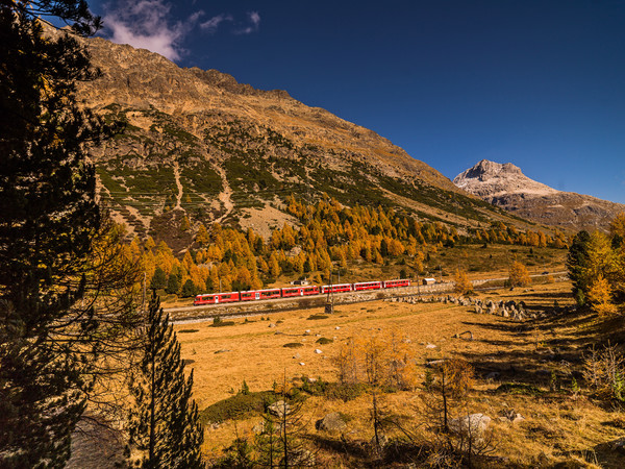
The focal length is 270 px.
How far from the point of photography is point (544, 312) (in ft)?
119

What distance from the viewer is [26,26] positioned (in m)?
5.52

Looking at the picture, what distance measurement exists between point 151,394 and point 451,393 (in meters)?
13.1

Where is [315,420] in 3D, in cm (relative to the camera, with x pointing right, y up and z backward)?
(14, -977, -1410)

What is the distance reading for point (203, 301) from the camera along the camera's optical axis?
184ft

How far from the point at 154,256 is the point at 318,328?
54.8 meters

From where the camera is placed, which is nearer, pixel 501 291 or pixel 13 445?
pixel 13 445

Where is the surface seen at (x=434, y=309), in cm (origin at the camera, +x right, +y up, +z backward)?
(2111, -1285, -4628)

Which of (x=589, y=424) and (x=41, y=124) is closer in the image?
(x=41, y=124)

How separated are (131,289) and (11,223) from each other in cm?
345

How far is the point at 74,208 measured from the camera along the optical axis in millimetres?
6738

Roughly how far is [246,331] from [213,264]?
145ft

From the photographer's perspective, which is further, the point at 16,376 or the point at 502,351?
the point at 502,351

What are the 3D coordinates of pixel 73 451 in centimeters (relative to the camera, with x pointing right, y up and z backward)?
(-1114, -1012, -1250)

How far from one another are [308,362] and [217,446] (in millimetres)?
12296

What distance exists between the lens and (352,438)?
11852mm

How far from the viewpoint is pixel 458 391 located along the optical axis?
14.0m

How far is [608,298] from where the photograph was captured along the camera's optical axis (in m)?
23.9

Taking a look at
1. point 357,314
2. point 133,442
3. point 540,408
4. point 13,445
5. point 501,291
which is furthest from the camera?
point 501,291

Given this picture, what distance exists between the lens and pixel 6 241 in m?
5.25

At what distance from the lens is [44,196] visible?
5621 mm

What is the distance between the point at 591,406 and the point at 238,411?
659 inches

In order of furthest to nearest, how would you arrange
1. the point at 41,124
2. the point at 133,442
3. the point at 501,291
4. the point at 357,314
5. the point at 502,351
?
the point at 501,291 > the point at 357,314 > the point at 502,351 > the point at 133,442 > the point at 41,124
